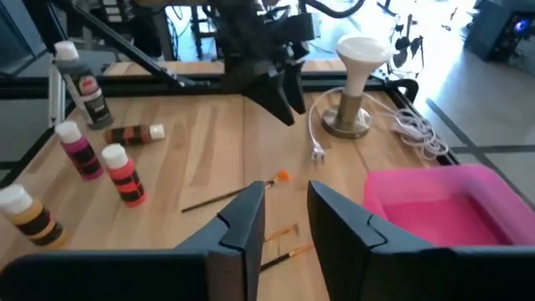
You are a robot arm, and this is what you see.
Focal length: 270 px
Query: Which would survive longer if the image were gradually cropped from the right: the purple bottle at (75, 143) or the paintbrush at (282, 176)?
Result: the purple bottle
Query: With x set to the purple bottle at (75, 143)'s center column, would img[:, :x] contain the paintbrush's center?
Result: no
